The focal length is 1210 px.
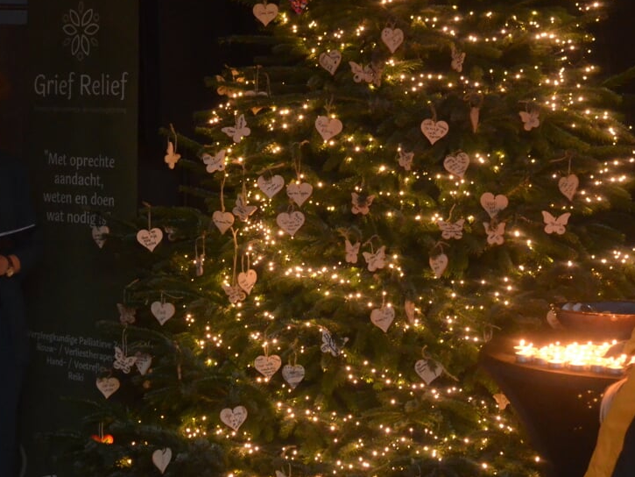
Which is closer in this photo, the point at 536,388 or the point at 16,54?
the point at 536,388

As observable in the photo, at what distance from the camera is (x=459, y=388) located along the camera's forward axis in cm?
369

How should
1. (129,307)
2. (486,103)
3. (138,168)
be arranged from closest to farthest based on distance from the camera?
1. (486,103)
2. (129,307)
3. (138,168)

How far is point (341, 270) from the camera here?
3575 mm

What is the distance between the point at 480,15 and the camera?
360cm

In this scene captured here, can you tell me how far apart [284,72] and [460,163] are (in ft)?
2.31

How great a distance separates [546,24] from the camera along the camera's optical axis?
3.62m

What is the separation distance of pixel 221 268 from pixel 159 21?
153cm

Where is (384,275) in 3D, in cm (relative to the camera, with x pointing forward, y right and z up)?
(354, 19, -11)

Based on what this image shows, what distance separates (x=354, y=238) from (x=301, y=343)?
0.35 m

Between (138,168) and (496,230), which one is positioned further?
(138,168)

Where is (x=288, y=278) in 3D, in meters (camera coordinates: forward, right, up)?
(3.60, -0.09, -0.12)

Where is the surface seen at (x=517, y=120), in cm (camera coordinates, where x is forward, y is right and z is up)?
(354, 58, 34)

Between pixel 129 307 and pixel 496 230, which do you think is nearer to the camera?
pixel 496 230

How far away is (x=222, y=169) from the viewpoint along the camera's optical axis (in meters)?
3.76

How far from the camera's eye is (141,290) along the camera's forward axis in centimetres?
398

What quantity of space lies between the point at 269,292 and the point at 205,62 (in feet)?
5.64

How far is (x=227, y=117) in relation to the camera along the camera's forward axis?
3.76 m

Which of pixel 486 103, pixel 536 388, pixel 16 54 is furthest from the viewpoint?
pixel 16 54

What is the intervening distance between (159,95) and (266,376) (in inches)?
74.0

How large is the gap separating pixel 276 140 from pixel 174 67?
4.97ft

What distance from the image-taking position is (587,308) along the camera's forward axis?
281cm

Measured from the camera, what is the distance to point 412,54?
3.60 m
